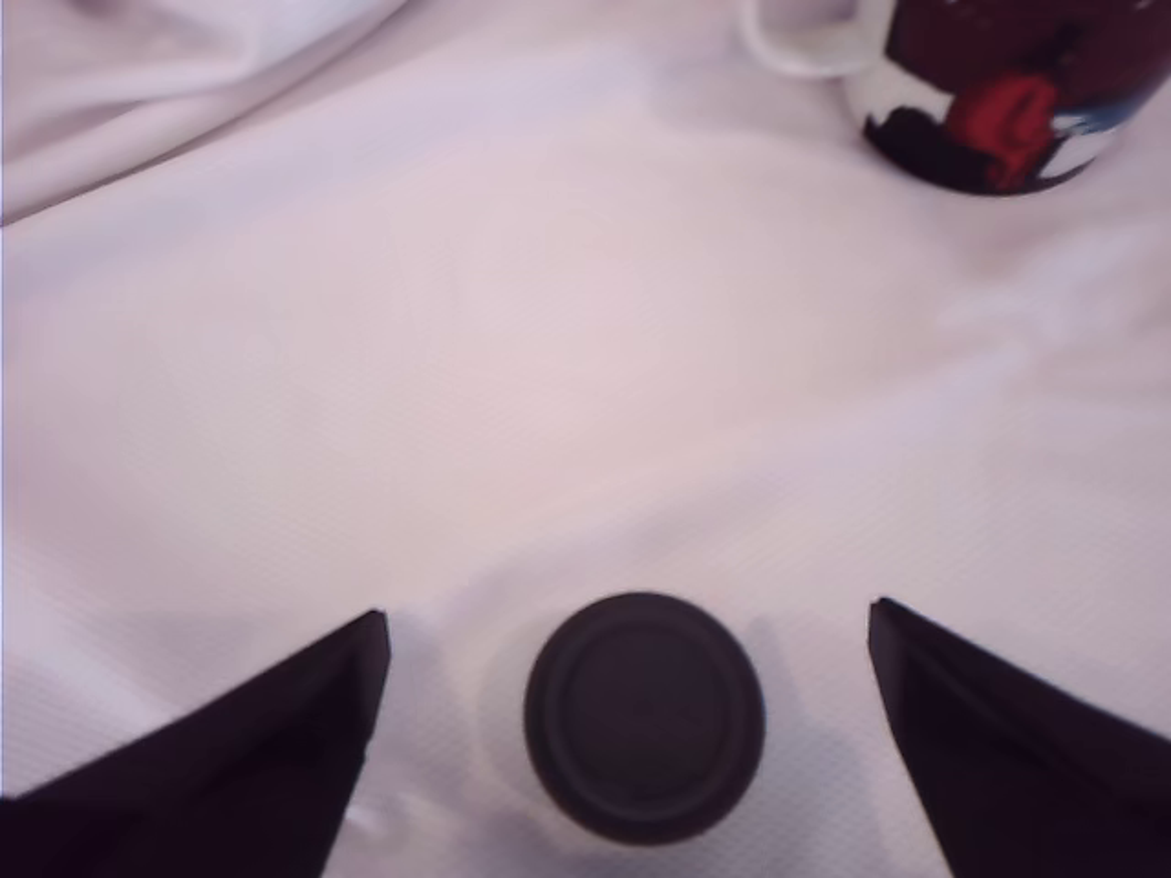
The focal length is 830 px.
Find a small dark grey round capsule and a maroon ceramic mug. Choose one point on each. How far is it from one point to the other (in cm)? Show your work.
Small dark grey round capsule: at (643, 716), depth ≈ 11.7 cm
Maroon ceramic mug: at (990, 103), depth ≈ 18.0 cm
Gap across the image ≈ 13.7 cm
Depth gap = 18.0 - 11.7 = 6.3 cm
Total distance = sqrt(gap across the image^2 + depth gap^2) = sqrt(13.7^2 + 6.3^2) = 15.1 cm
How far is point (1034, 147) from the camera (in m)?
0.187
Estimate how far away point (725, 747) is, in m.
0.115
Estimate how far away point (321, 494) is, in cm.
17.2
